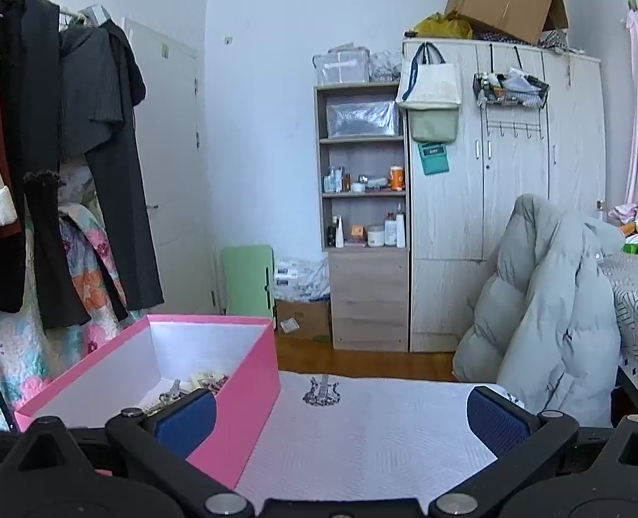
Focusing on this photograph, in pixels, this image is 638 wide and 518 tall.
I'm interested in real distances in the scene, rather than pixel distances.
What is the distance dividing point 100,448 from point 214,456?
0.261m

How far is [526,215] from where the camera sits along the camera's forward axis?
0.950m

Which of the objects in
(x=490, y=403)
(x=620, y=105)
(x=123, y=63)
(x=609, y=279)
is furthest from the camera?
(x=620, y=105)

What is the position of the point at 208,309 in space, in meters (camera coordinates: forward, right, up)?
(2.627, -0.768, -0.341)

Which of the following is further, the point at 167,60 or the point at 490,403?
the point at 167,60

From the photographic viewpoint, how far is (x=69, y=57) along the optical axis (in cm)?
90.4

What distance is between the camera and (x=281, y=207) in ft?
8.304

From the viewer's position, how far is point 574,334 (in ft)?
2.388

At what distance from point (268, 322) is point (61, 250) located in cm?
91.0

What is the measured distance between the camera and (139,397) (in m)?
0.500

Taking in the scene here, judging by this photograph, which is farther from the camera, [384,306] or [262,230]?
[262,230]

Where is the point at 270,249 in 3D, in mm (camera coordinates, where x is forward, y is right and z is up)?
(2594, -321, 69)

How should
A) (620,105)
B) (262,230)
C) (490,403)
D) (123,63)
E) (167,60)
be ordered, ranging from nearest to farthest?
(490,403), (123,63), (620,105), (167,60), (262,230)

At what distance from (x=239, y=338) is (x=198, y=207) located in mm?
2130

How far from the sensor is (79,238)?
1.116m

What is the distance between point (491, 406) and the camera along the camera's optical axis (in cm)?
10.3

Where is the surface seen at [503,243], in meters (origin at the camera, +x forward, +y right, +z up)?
(1.040, 0.530, 0.055)

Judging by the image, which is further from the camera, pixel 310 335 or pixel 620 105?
pixel 310 335

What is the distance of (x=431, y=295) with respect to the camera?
6.878 feet

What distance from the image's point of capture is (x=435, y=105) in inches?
68.85

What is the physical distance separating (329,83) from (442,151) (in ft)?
2.397

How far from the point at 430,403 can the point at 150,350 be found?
0.415 meters

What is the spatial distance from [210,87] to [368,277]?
1.688 metres
